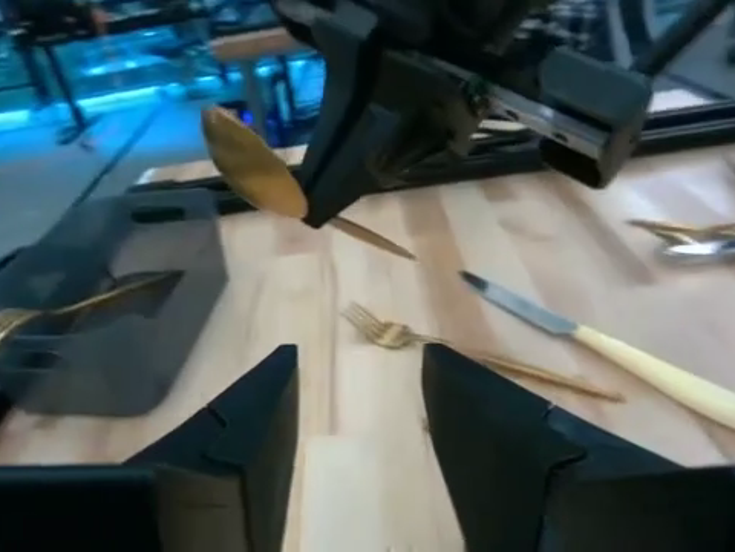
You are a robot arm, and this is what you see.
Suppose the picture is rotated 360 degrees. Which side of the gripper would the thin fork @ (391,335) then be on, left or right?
Right.
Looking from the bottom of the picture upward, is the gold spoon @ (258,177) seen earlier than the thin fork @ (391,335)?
No.
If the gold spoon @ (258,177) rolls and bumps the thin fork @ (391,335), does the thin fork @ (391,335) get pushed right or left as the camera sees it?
Right.
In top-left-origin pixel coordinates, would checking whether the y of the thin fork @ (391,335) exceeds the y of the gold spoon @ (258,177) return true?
Yes.
